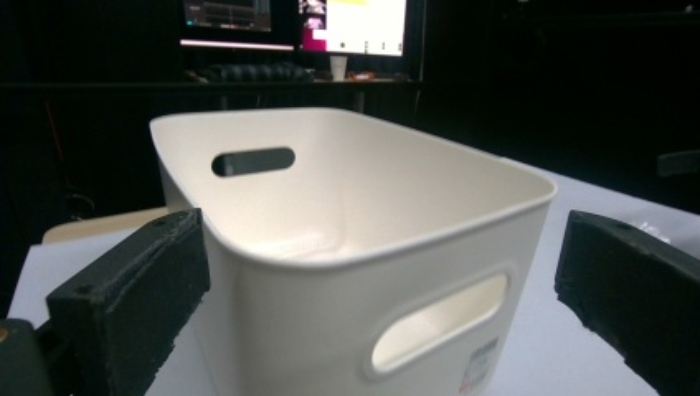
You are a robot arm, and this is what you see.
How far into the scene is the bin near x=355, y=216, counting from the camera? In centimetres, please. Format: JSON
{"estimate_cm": 37.6}
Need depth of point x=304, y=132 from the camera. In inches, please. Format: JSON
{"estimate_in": 14.5}
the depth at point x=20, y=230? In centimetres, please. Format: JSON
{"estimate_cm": 89.8}
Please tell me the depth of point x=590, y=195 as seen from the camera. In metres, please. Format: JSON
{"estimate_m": 0.588}
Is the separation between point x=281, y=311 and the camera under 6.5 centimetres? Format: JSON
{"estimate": false}
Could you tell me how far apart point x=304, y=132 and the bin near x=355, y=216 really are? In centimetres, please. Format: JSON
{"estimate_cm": 10.2}
